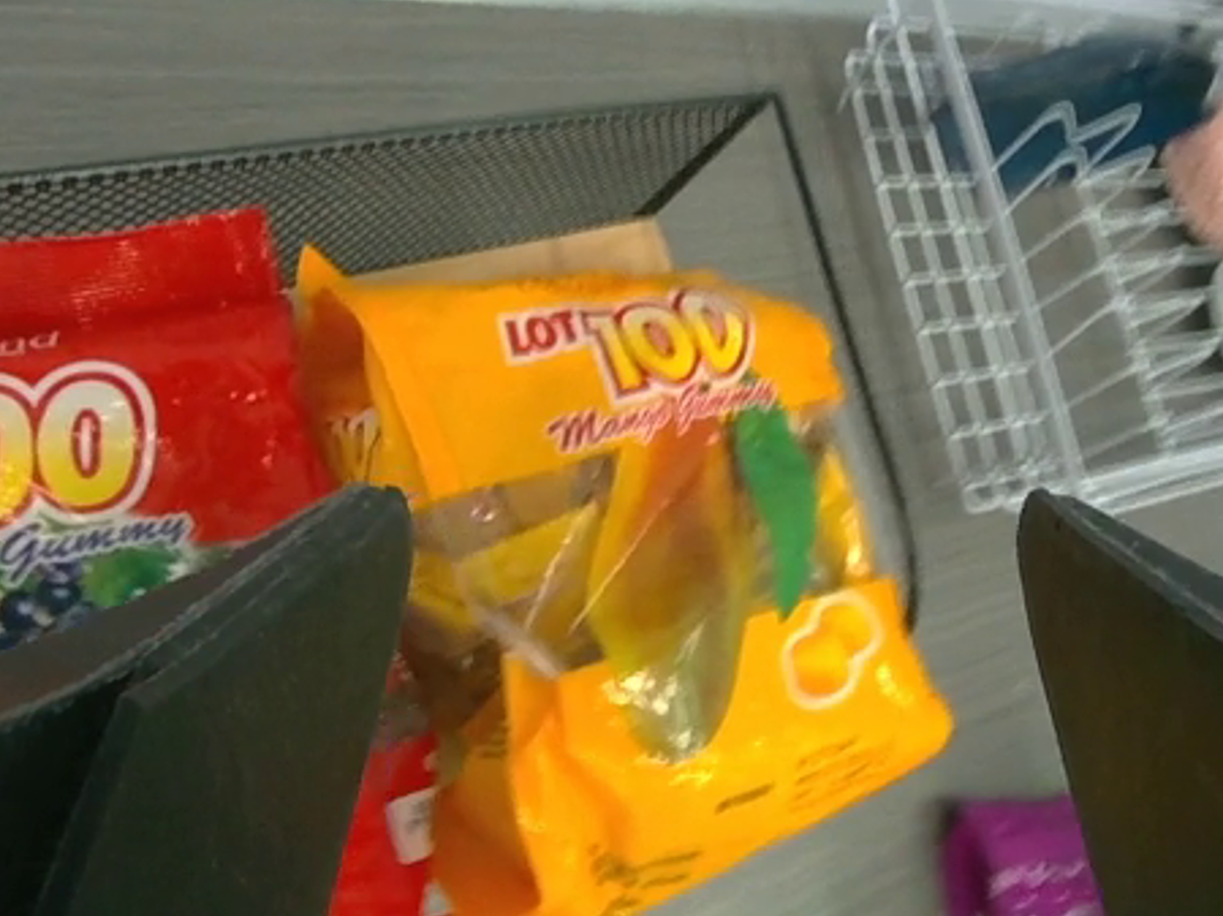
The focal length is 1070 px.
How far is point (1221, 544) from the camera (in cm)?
71.6
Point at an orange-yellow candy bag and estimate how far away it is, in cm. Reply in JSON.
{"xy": [669, 727], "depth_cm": 22.1}
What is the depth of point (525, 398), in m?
0.234
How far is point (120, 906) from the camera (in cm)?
7.7
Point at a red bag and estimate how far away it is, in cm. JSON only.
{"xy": [85, 419], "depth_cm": 20.7}
